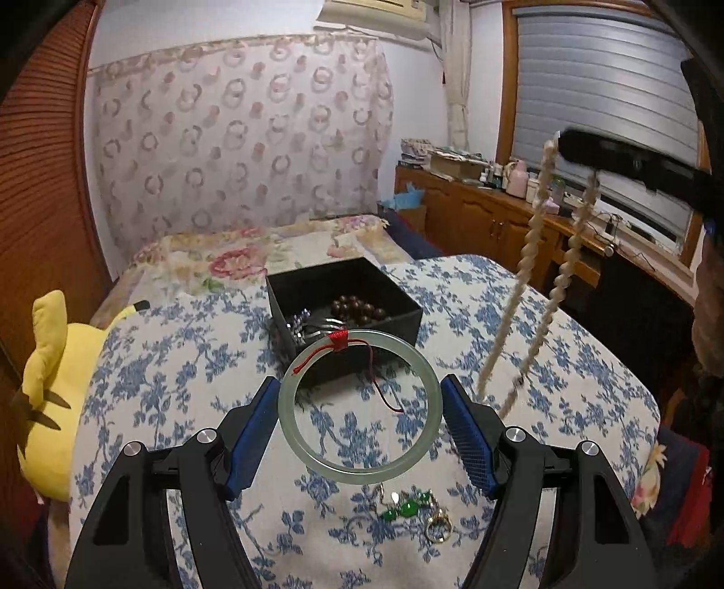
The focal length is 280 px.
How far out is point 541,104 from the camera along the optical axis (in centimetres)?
120.1

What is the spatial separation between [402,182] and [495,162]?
0.788m

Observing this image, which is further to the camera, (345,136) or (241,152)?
(345,136)

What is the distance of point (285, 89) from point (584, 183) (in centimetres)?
207.4

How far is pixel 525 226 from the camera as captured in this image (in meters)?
1.237

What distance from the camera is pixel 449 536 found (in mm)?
139

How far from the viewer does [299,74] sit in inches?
55.82

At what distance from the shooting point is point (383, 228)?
1.380 metres

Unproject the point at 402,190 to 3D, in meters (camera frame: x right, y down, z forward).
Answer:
(0.348, -0.987, 2.173)

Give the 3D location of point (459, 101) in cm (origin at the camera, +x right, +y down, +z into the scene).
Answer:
(76.5, -161.8, 164.0)

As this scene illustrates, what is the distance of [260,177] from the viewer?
176.9cm

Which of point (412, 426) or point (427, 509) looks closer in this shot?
point (427, 509)

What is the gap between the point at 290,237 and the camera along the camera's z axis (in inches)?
50.05

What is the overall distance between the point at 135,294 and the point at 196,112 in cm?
141.7

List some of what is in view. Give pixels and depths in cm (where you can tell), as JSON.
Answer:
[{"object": "pale green jade bangle", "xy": [290, 435]}, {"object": "red cord", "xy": [338, 341]}, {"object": "gold ring", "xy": [438, 530]}, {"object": "blue floral cloth", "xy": [181, 372], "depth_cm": 24.7}, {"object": "yellow plush toy", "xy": [50, 399]}, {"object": "black box", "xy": [398, 317], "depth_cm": 25.2}]

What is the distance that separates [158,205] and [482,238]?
221.2cm

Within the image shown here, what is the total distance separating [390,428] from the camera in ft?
0.720
